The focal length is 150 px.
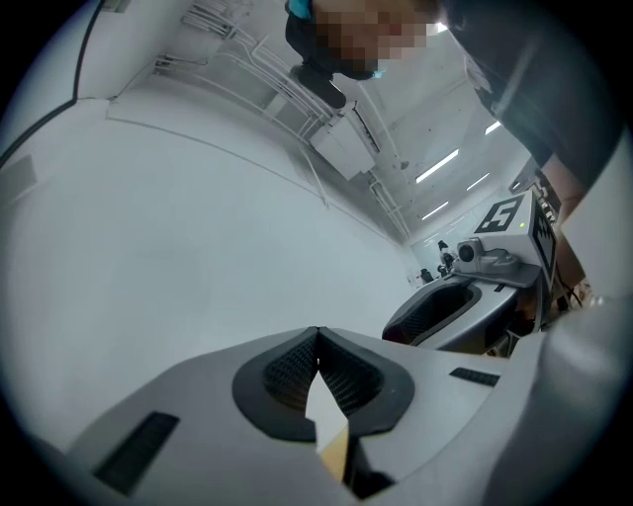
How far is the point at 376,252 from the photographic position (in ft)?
5.803

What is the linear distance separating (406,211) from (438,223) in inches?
66.22

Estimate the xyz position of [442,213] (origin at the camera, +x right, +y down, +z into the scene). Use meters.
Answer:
(4.974, -1.600, 4.688)

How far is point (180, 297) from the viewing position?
0.917 ft

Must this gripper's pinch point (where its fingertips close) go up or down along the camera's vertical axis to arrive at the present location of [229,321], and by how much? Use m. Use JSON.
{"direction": "down", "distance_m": 0.123}

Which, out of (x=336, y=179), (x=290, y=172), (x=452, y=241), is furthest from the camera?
(x=452, y=241)

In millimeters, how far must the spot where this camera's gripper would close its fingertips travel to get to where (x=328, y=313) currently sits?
571

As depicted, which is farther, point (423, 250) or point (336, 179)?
point (423, 250)

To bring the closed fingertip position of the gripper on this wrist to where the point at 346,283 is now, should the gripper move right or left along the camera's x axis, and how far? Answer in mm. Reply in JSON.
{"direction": "right", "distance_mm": 183}

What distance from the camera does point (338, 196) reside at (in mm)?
1805

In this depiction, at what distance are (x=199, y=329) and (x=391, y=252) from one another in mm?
2829

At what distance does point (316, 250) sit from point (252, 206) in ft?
1.306

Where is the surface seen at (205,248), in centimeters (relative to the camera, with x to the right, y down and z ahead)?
(-32.8, -1.9, 38.8)

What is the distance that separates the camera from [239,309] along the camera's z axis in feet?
1.248

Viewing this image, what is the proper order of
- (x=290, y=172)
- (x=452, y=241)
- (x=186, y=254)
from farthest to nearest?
(x=452, y=241) > (x=290, y=172) > (x=186, y=254)

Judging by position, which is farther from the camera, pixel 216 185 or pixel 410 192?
pixel 410 192

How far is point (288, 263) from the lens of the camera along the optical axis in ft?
2.031

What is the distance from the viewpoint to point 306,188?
1.183m

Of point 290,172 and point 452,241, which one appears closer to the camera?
point 290,172

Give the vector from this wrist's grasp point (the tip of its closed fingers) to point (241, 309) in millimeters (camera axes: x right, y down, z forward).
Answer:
(-215, 103, 274)

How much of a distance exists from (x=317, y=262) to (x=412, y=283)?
9.515ft

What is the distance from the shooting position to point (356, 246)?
4.412 ft

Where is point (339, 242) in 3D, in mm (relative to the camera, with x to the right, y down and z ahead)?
(186, -92, 1114)

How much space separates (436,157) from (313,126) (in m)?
3.355

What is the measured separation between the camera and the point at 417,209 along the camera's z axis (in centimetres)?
466.0

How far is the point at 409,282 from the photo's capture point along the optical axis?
8.808 feet

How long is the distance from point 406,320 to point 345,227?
1.313 m
